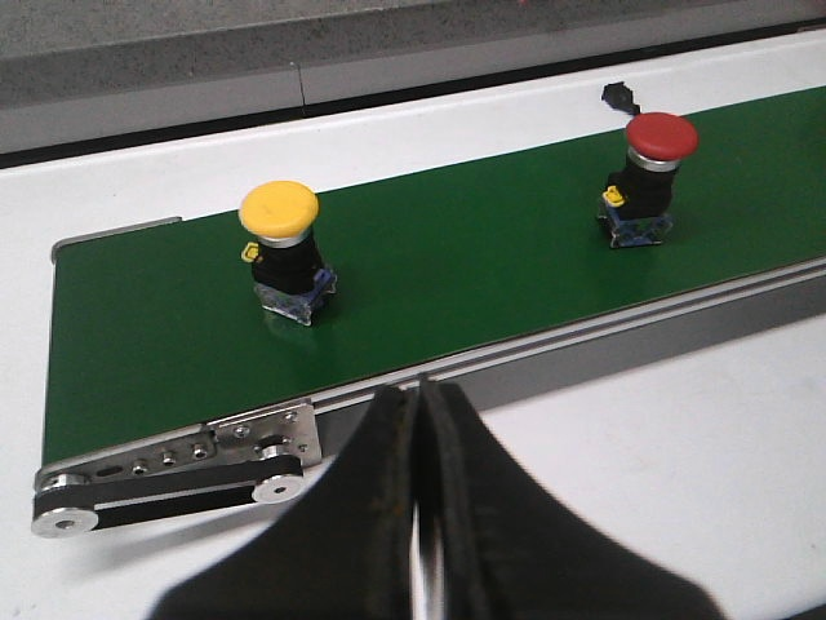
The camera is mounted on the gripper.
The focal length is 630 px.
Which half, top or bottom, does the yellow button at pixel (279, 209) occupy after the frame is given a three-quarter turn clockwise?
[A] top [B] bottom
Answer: B
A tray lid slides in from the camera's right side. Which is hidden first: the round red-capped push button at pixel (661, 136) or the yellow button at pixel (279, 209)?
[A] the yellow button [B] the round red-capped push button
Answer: B
